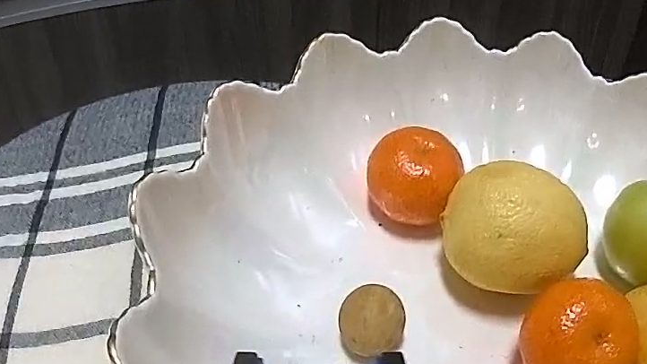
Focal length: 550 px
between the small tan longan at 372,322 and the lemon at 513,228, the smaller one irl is the small tan longan.
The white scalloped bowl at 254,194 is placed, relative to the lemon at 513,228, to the left in this shot.
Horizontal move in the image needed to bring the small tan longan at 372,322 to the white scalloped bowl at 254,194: left.
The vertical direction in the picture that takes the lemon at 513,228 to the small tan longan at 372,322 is down.
